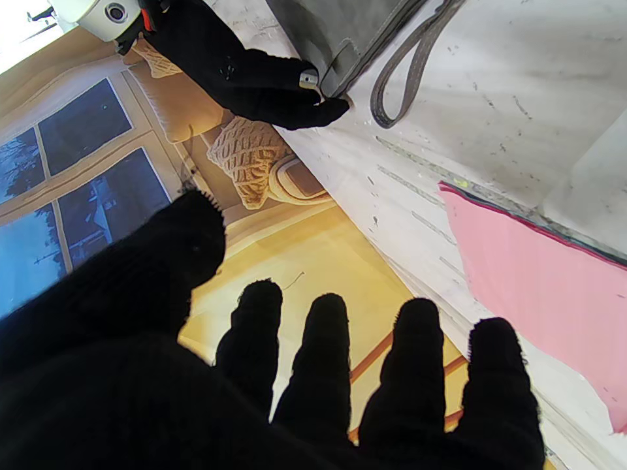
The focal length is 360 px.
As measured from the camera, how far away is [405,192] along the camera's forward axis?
1.156 feet

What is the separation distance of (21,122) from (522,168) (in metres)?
1.09

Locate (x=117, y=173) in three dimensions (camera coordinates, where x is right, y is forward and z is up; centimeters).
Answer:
(-40.8, 71.8, 12.7)

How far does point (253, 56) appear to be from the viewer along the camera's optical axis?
259mm

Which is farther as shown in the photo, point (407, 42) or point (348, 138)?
point (348, 138)

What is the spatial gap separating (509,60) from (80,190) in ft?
2.60

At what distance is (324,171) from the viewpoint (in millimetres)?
584

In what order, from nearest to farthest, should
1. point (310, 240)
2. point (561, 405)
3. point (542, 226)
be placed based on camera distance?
point (542, 226) < point (561, 405) < point (310, 240)

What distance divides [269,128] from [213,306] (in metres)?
0.40

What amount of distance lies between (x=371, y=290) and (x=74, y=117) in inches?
31.48

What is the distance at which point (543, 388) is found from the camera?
34.1 centimetres

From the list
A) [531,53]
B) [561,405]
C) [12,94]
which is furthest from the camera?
[12,94]

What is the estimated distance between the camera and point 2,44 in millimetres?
3774

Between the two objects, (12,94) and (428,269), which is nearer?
(428,269)

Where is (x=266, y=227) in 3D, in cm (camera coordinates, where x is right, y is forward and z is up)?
(-8.5, 62.8, 1.3)

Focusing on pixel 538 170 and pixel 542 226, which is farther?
pixel 542 226

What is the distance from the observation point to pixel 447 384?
1.670 ft

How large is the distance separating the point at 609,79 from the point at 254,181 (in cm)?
59.1

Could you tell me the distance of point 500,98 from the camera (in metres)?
0.19

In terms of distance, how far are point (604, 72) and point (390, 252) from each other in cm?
39.4

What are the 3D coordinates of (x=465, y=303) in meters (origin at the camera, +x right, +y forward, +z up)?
(0.160, 0.387, -0.073)

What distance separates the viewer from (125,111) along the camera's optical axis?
80.0 centimetres

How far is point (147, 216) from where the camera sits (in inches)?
25.93
